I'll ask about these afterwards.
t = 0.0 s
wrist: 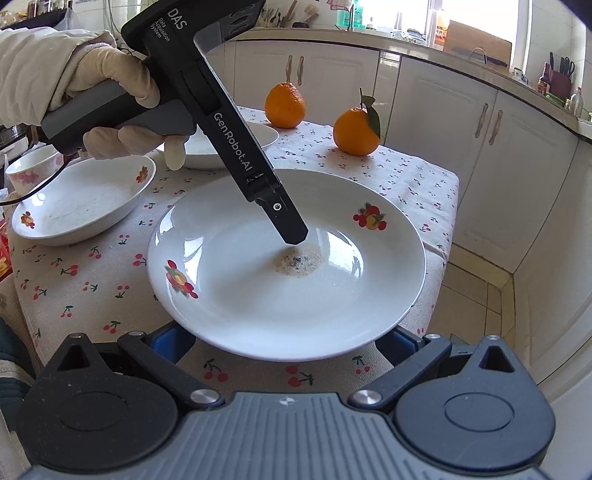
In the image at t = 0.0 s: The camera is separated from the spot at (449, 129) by 0.814 meters.
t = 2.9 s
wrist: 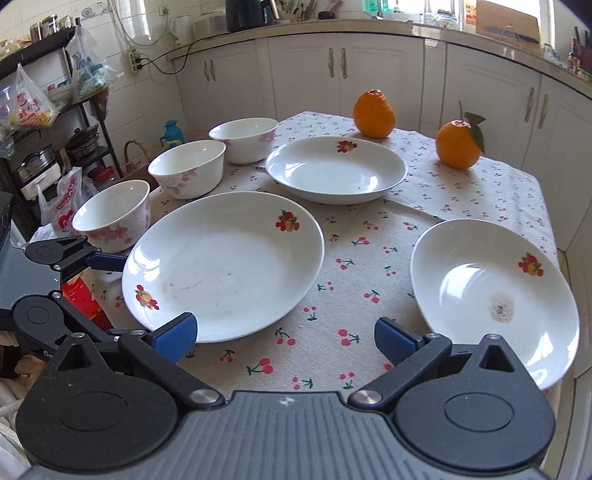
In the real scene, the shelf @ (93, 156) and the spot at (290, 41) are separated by 1.141 meters, point to point.
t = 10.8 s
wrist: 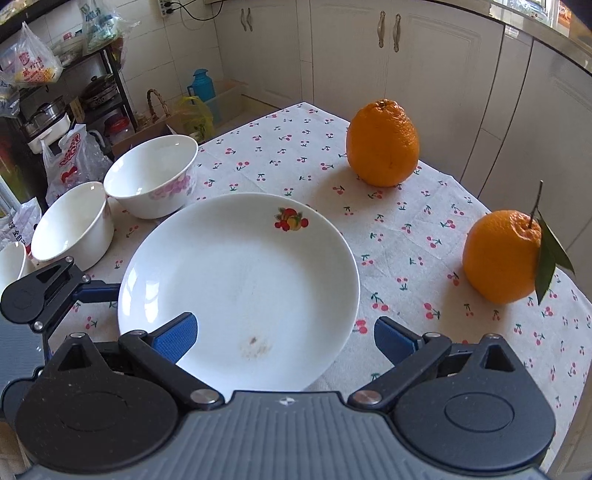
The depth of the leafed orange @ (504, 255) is 0.159 meters.
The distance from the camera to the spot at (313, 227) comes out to 0.225 meters.
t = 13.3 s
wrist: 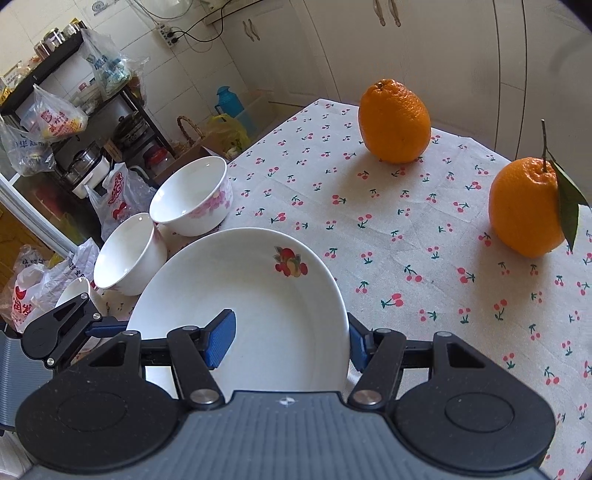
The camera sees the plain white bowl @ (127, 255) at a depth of 0.329 meters.
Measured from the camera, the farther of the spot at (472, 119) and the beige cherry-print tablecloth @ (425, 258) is the spot at (472, 119).
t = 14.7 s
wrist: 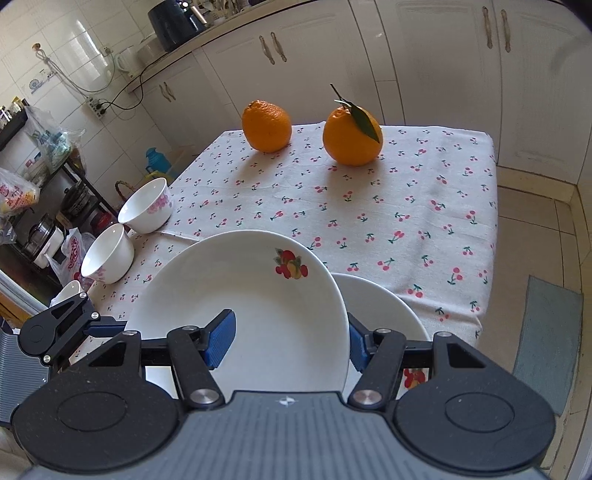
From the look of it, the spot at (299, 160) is 0.400 meters from the camera.
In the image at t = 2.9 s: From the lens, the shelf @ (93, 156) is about 1.121 meters away.
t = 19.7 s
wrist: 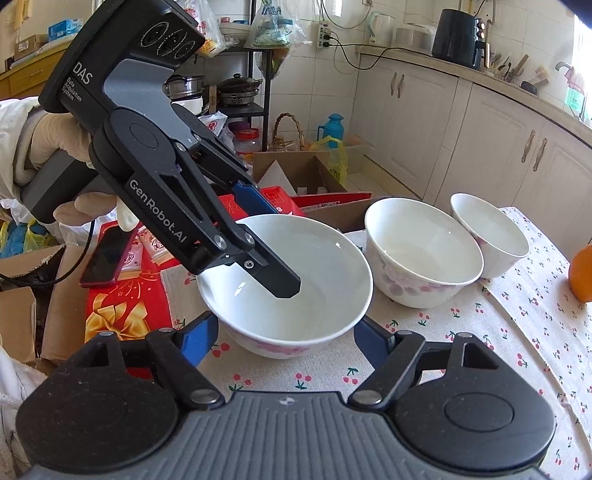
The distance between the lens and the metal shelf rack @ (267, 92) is 1.102 meters.
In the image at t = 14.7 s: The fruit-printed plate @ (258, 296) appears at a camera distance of 0.172 meters.
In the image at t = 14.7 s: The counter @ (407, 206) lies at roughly 0.278 meters from the camera.
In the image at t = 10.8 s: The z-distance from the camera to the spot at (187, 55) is 1.283 meters.
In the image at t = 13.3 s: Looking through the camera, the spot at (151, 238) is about 0.276 meters away.
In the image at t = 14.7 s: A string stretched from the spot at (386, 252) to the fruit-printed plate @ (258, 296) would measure 0.142 meters.
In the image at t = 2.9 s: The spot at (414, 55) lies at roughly 0.749 meters from the camera.
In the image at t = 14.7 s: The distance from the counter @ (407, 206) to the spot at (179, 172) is 1.718 meters.
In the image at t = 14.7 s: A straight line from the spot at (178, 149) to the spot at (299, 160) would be 1.721 meters long.
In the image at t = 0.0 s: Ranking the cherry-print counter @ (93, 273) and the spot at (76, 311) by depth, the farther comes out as the cherry-print counter @ (93, 273).
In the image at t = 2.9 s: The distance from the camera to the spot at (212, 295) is 0.227 meters.
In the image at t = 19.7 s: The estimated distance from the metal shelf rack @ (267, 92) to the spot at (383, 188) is 0.878 meters.
